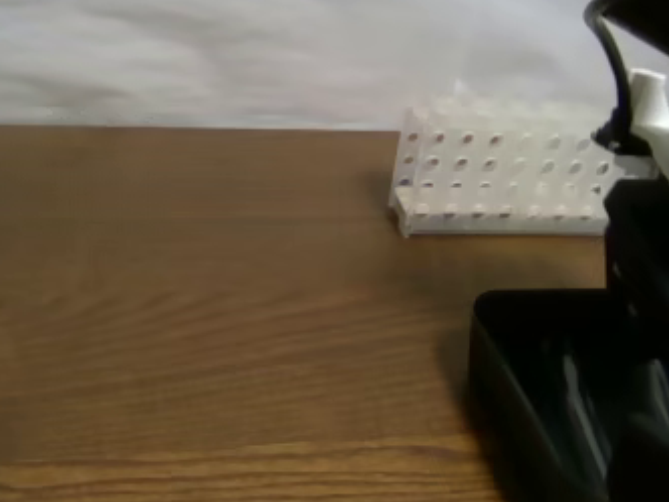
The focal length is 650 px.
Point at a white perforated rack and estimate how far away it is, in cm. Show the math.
Position in the image: (504, 172)
Opposite edges: (521, 103), (521, 232)
Size in pixels = 232 - 103 = 129 px
Actual size ≈ 10.0 cm
Depth = focal length × actual size / size in pixels = 650 × 10.0 / 129 = 50.4 cm
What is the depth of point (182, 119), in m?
0.633
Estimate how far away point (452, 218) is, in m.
0.496
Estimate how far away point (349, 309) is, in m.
0.408
